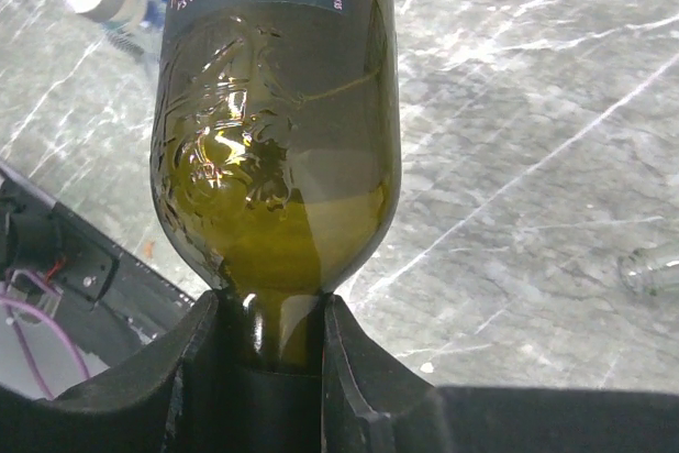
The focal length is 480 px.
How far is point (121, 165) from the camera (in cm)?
53.1
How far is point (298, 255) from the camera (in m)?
0.12
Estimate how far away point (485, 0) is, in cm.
39.5
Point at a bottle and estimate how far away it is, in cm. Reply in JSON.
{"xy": [276, 137], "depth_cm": 11.4}
